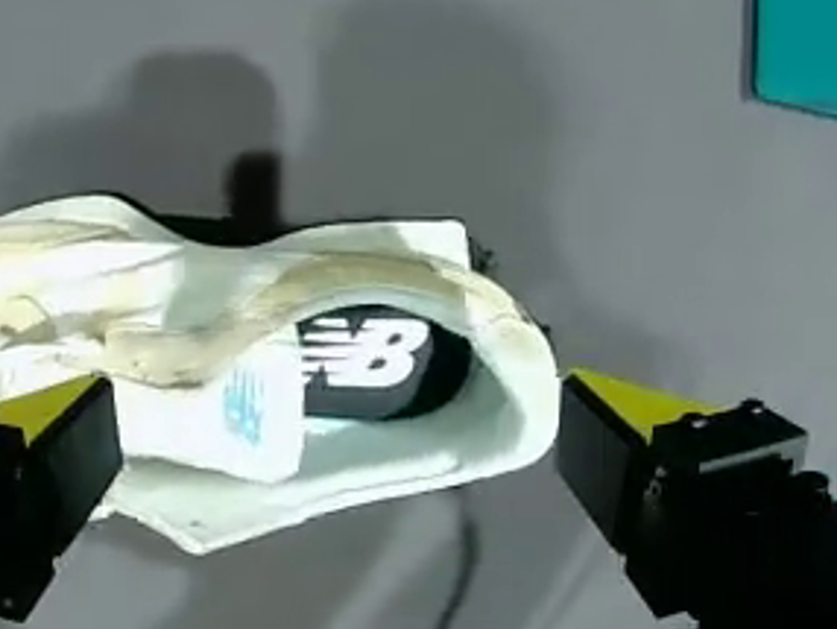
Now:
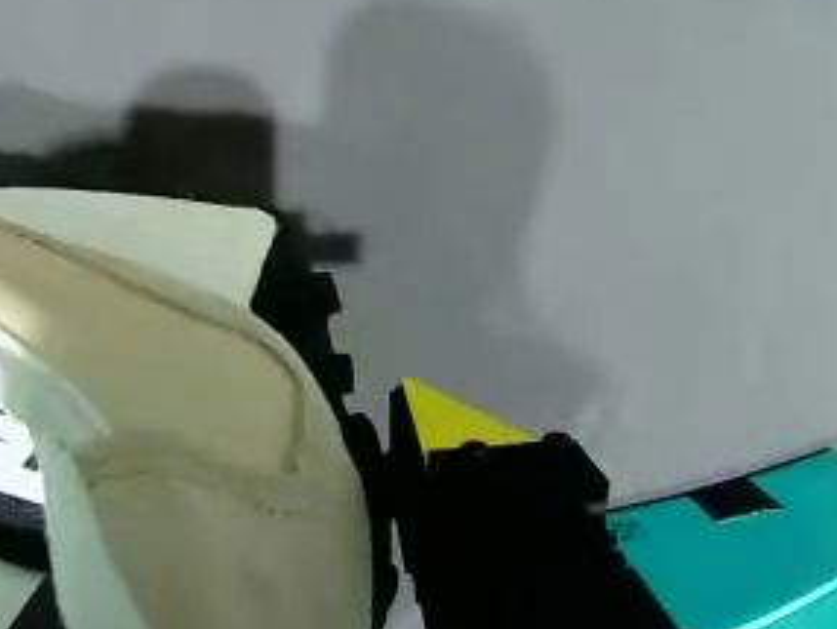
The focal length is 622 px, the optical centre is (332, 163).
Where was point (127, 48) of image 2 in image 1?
hidden
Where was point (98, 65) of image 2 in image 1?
hidden
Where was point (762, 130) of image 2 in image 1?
out of view
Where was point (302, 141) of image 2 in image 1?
hidden
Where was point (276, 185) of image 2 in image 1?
hidden
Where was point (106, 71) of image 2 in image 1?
hidden
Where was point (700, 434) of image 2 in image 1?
hidden
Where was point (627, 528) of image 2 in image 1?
out of view
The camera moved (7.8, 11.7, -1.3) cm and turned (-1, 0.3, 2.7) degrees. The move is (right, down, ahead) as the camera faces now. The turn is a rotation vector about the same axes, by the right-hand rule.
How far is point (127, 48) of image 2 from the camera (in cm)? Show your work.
In image 1: hidden, so can't triangulate
Depth by eye ≈ 28.9 cm
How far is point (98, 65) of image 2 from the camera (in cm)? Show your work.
In image 1: hidden, so can't triangulate
Depth by eye ≈ 28.8 cm
